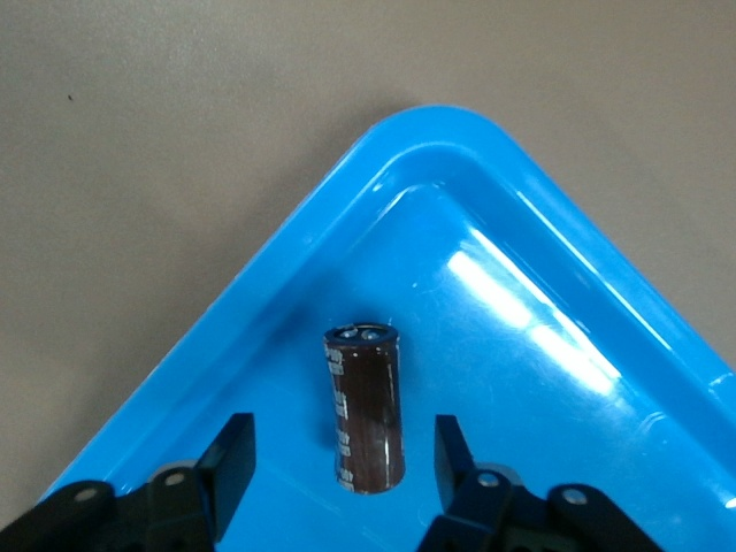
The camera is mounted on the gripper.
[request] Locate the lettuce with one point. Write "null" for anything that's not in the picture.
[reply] null
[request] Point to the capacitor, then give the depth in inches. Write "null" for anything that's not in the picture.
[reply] (365, 407), 6 in
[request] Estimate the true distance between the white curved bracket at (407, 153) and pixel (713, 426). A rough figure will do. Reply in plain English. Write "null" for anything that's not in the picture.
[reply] null
